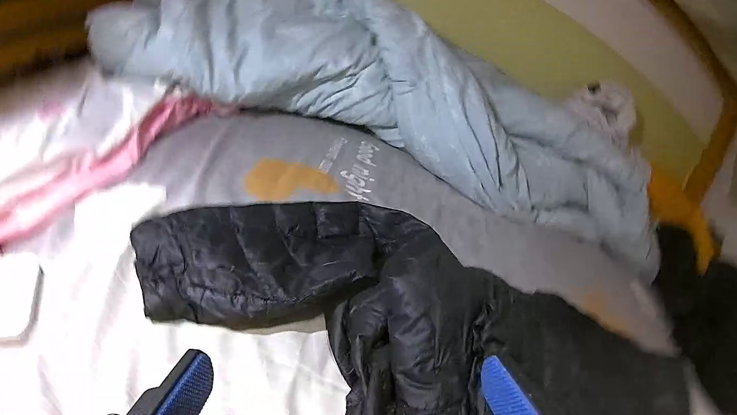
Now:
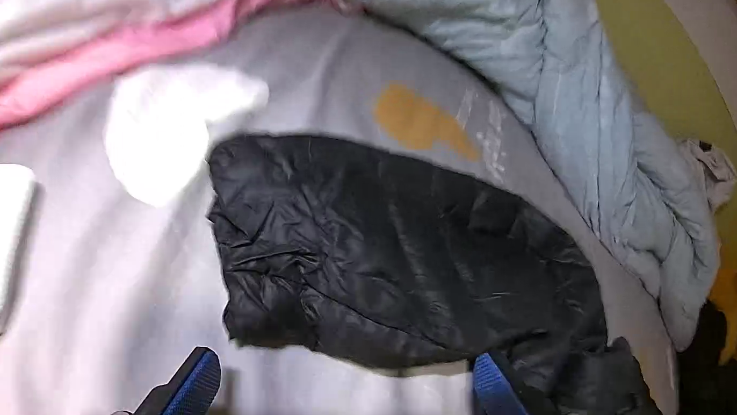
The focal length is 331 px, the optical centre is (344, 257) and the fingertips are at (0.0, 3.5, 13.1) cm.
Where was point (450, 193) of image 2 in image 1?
[292, 218]
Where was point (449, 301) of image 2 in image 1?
[276, 275]
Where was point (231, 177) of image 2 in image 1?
[138, 240]
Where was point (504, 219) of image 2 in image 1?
[350, 223]
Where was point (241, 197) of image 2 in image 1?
[144, 248]
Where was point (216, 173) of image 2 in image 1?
[133, 241]
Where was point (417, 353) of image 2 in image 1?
[253, 307]
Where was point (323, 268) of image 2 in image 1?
[187, 271]
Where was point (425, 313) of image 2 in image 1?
[256, 283]
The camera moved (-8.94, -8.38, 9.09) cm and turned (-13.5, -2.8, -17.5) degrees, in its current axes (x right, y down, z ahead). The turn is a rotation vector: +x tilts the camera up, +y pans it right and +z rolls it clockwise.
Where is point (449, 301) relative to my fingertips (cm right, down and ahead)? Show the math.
Same point in image 1: (276, 275)
Lens distortion: small
Corrected for the turn = (276, 275) rotated by (13.5, 2.8, 17.5) degrees = (301, 178)
Parallax in x = 301 - 449 = -148 px
Pixels from centre = 301 - 344 = -43 px
Depth = (focal length * move right - pixels from centre * move ahead) / parallax = (331 * (-8.94) - (-43) * 9.09) / (-148) = (-2959.14 - (-390.87)) / (-148) = -2568.27 / (-148) = 17.4 cm
Right of the camera: about 5.8 cm
Down from the camera: about 2.4 cm
From the fingertips = (right, down, depth) - fingertips = (5.8, 2.4, 17.4) - (0.0, 3.5, 13.1) = (5.8, -1.1, 4.3) cm
If I closed now, would that point be between the fingertips? no
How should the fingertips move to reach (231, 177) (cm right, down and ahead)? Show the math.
Same point in image 1: (138, 240)
Lens distortion: too large to triangulate
Depth by eye: about 14.1 cm
Right of the camera: about -5.1 cm
Down from the camera: about -3.7 cm
From the fingertips = (right, down, depth) - fingertips = (-5.1, -3.7, 14.1) - (0.0, 3.5, 13.1) = (-5.1, -7.2, 1.0) cm
If I closed now, would that point be between the fingertips? no
